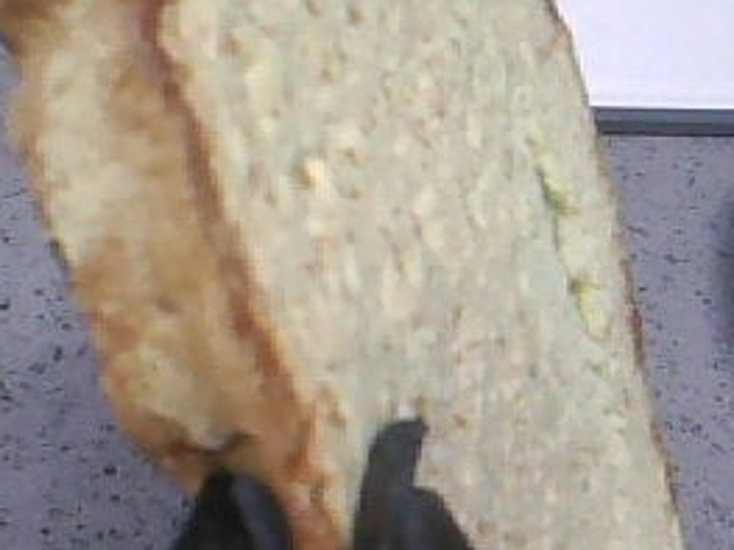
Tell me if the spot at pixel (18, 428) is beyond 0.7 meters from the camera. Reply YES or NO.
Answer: NO
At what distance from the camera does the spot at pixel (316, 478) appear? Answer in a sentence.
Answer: I'd say 0.115 meters.
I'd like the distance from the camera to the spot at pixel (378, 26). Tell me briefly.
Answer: Somewhere near 0.142 meters.
